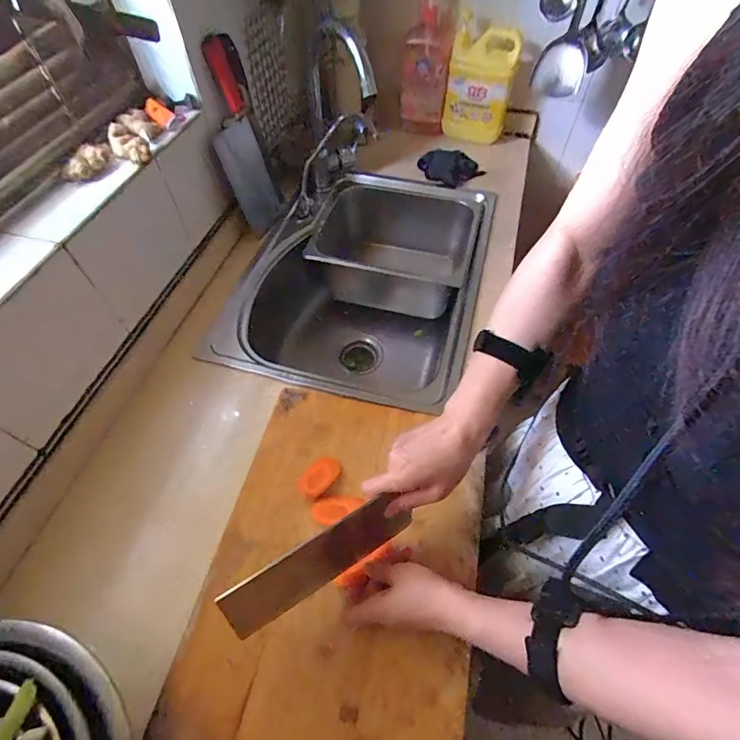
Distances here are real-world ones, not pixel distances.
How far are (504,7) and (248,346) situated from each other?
2.817 feet

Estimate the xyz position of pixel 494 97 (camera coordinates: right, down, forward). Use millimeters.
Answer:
(279, -612, 943)

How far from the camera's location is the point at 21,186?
20.45 inches

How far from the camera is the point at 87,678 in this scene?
0.389 meters

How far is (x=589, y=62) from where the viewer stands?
80.7 centimetres

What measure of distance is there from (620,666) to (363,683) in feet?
0.889

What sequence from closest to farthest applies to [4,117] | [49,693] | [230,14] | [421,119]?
[49,693] < [4,117] < [230,14] < [421,119]

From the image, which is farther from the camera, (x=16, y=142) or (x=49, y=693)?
(x=16, y=142)

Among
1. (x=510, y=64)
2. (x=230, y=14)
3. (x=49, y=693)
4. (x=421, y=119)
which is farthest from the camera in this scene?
(x=421, y=119)

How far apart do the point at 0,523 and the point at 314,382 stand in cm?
42.1

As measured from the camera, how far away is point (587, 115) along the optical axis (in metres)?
0.998

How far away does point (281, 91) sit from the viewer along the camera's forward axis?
0.899m

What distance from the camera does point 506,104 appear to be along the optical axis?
0.956 metres

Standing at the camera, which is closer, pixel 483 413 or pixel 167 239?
pixel 483 413

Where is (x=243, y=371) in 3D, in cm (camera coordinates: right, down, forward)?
(-20.3, 0.2, 67.3)

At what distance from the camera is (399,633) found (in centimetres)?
45.8

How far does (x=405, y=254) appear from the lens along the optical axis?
101.2 cm

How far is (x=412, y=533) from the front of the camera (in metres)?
0.508

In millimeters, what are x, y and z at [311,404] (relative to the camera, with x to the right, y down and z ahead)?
(-87, 50, 619)

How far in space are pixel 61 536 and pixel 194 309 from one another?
39.1 centimetres

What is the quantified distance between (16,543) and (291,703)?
14.78 inches

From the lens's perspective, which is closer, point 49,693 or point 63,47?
point 49,693

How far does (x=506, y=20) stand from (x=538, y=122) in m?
0.221
